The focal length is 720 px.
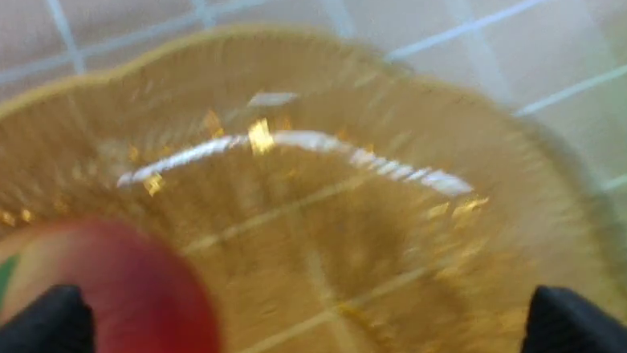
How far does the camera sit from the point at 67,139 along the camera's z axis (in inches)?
8.75

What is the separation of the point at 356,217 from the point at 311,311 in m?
0.04

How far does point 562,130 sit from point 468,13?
5.6cm

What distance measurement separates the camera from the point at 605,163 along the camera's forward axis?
276mm

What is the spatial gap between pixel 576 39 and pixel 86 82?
0.18m

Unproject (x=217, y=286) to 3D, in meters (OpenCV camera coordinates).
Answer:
(-0.031, 0.036, 0.236)

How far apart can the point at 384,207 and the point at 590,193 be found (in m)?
0.08

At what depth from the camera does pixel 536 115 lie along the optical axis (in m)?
0.27

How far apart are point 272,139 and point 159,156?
38mm

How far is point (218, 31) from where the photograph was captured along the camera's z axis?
0.25 meters

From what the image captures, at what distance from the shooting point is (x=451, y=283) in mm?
254

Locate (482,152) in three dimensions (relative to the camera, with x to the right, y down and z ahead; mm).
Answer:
(59, -9, 254)

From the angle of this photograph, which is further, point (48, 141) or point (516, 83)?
point (516, 83)

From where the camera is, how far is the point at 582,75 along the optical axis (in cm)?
27.9

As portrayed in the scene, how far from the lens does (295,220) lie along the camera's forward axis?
0.24 m

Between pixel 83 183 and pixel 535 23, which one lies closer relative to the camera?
pixel 83 183

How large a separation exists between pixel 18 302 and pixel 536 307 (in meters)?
0.14

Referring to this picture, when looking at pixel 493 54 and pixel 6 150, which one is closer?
pixel 6 150

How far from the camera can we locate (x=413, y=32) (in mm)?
265

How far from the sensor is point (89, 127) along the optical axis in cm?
22.4

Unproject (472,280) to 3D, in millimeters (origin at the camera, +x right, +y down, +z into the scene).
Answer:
(55, 36, 255)
